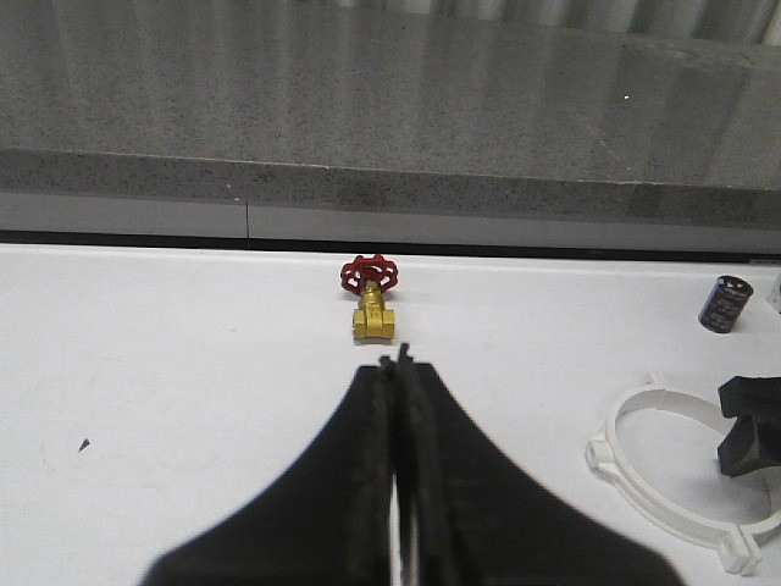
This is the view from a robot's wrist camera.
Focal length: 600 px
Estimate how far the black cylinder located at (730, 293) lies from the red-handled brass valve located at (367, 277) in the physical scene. 31.8 centimeters.
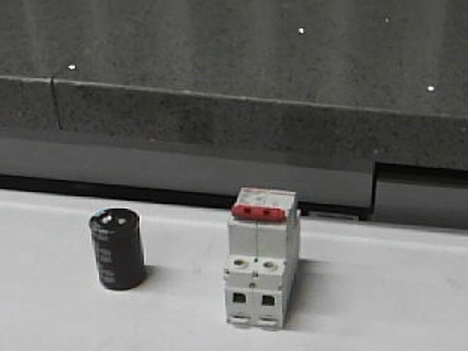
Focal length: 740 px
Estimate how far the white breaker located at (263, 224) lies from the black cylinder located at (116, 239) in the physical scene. 9.5 centimeters.
